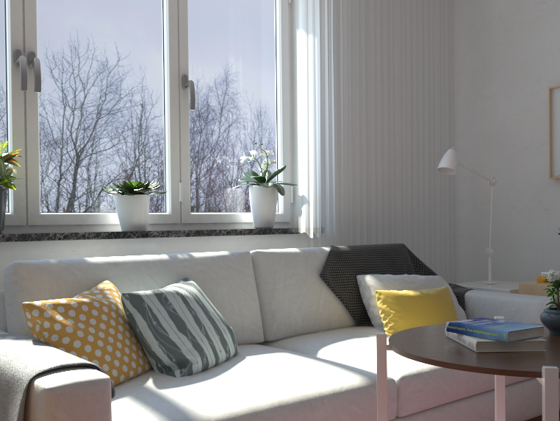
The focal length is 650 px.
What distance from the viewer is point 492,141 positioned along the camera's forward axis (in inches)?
162

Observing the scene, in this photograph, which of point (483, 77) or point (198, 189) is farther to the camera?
point (483, 77)

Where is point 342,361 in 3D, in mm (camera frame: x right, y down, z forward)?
(242, 578, 2492)

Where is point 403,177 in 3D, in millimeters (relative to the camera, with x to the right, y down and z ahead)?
(738, -198, 3901)

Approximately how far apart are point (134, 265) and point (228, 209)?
1060 mm

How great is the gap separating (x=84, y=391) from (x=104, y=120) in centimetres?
179

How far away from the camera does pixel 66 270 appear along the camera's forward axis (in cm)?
233

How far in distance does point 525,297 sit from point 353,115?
132cm

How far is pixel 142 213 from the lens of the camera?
9.54 feet

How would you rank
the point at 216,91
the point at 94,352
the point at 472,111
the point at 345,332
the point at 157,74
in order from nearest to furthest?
the point at 94,352
the point at 345,332
the point at 157,74
the point at 216,91
the point at 472,111

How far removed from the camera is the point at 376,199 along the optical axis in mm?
3730

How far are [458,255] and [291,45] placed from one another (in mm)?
1757

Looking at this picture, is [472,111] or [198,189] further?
[472,111]

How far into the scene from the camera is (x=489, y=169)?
414cm

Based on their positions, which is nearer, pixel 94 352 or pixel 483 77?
pixel 94 352

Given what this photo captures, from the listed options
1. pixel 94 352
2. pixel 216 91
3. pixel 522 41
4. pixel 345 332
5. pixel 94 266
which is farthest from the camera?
pixel 522 41

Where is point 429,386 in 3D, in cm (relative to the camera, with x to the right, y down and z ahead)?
(54, 63, 233)

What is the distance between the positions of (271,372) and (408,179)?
2.06 metres

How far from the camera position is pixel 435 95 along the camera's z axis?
412cm

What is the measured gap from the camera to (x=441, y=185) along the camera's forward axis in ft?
13.5

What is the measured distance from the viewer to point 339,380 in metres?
2.14

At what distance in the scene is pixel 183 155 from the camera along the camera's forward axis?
3281 mm

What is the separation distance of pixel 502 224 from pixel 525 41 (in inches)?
43.6
